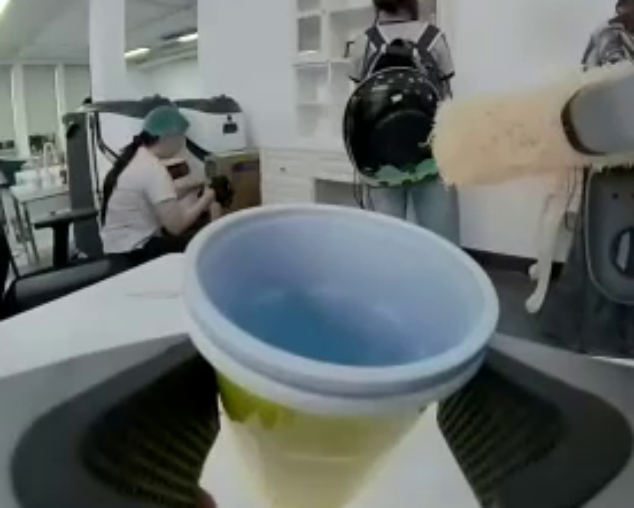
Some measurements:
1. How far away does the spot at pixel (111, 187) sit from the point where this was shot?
Estimated at 1.37 m.
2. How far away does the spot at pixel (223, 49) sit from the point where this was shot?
Estimated at 2.49 m.
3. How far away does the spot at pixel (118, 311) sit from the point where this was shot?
Estimated at 0.42 m.
